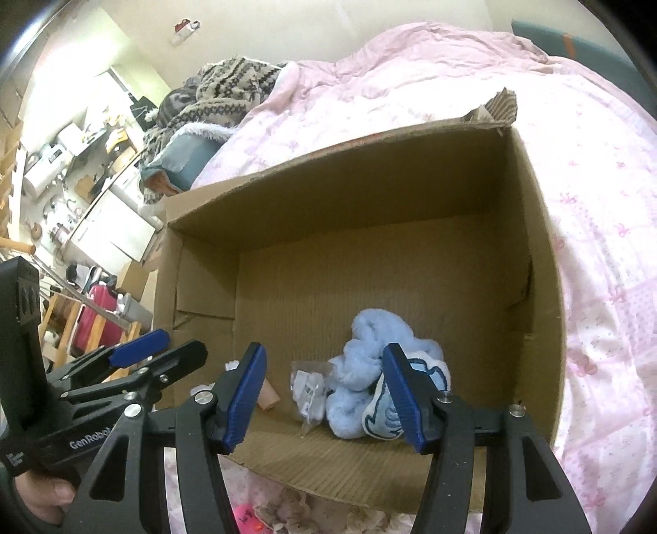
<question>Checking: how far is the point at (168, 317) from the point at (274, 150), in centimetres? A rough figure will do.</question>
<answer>45 cm</answer>
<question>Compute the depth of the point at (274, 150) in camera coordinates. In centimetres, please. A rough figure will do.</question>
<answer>51 cm</answer>
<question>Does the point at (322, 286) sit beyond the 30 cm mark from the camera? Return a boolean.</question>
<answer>false</answer>
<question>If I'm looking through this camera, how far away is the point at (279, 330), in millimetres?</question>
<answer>246 mm</answer>
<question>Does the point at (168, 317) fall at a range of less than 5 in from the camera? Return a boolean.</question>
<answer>false</answer>
